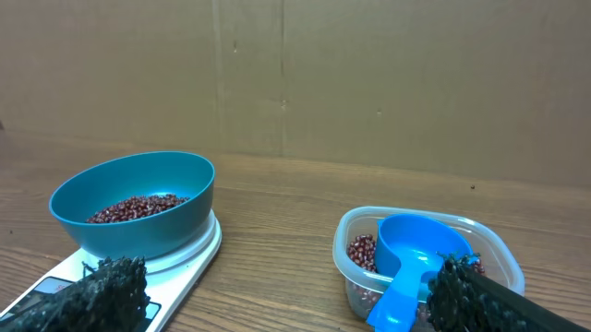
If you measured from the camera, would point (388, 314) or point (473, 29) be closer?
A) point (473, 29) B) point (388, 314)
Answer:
B) point (388, 314)
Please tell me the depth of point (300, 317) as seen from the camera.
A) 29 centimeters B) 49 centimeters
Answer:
A) 29 centimeters
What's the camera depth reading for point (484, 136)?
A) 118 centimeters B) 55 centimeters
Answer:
B) 55 centimeters
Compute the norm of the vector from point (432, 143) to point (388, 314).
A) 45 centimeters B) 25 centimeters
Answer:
A) 45 centimeters
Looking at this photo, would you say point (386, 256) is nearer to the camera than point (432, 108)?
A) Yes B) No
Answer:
A) Yes
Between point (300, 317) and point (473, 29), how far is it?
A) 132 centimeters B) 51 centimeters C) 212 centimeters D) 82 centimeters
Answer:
B) 51 centimeters
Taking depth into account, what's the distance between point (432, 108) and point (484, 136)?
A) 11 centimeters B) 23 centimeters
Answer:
A) 11 centimeters
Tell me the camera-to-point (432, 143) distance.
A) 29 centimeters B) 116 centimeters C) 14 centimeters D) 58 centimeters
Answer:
D) 58 centimeters
